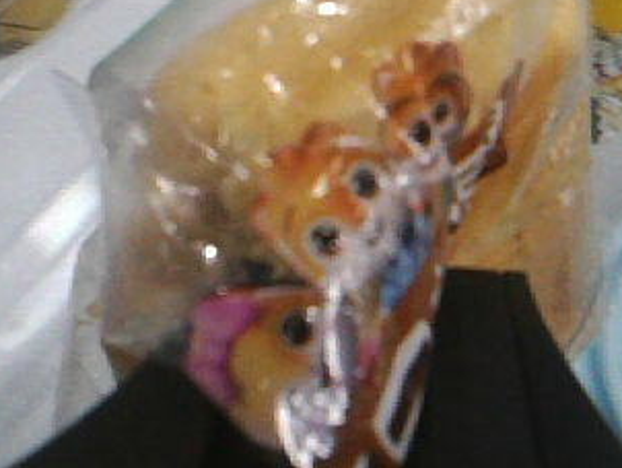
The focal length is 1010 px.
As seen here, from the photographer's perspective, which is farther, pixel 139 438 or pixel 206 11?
pixel 206 11

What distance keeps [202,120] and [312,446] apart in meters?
0.033

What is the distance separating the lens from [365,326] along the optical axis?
9.1 cm

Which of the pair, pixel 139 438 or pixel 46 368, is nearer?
pixel 139 438

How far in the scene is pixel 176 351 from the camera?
9.4 cm

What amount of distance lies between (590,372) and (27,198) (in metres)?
0.366

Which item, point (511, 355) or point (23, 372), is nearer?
point (511, 355)

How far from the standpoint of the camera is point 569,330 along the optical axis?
6.03 inches

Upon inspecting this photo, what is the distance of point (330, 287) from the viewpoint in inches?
3.57

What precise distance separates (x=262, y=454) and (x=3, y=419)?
44.4 centimetres

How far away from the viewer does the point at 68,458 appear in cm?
8.3

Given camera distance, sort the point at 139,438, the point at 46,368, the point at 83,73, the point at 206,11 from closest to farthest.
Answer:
the point at 139,438 < the point at 206,11 < the point at 46,368 < the point at 83,73

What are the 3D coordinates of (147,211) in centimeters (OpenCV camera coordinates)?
(-1.6, -0.2, 10.2)

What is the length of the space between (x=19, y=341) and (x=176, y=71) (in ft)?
1.452

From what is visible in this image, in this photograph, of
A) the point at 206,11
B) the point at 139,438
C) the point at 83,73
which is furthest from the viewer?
the point at 83,73

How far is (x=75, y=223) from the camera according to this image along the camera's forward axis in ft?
1.791

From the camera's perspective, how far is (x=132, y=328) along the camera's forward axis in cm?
10.0

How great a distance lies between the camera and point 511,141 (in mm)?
118

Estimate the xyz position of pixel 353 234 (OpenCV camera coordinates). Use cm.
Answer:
(0.4, 0.0, 9.3)

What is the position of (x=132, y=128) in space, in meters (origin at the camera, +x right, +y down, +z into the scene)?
(-0.018, -0.011, 0.105)

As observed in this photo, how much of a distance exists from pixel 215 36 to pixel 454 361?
0.041 metres

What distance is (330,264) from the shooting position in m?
0.091
